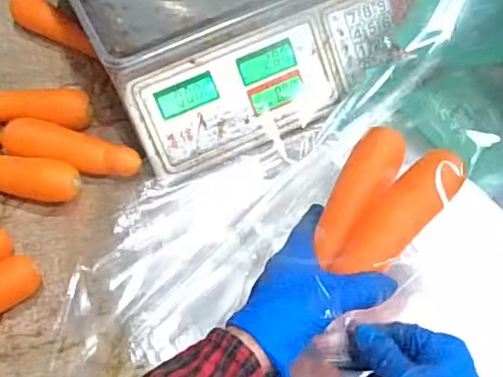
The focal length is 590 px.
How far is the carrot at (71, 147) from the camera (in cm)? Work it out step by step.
Edges: (0, 131), (140, 168)
Real size ≈ 14.4 cm
Size in the image = sqrt((140 - 0)^2 + (168 - 131)^2) = 145 px
Depth = focal length * real size / size in the image = 590 * 14.4 / 145 = 58.6 cm
